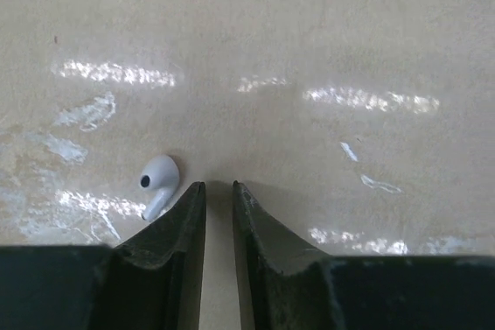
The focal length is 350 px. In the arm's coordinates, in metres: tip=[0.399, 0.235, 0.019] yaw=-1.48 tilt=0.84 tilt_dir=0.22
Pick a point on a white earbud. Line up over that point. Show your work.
White earbud: pixel (159, 176)
Where the gripper would land: (220, 188)
Gap right in the picture ≈ -0.025 m
Gap up in the picture ≈ 0.006 m
Picture right, in the arm's axes = (cos(yaw), sin(yaw)) = (cos(-1.48), sin(-1.48)) = (0.091, -0.996)
Picture up, in the arm's axes = (-sin(yaw), cos(yaw)) = (0.996, 0.091)
Move = gap right × picture right + gap up × picture up = -0.025 × (0.091, -0.996) + 0.006 × (0.996, 0.091) = (0.004, 0.025) m
Goal = tip + move = (0.399, 0.235) + (0.004, 0.025) = (0.403, 0.260) m
Distance to move = √(0.004² + 0.025²) = 0.025 m
Lined up before moving (within 0.02 m)? 0.025 ≥ 0.02, so no
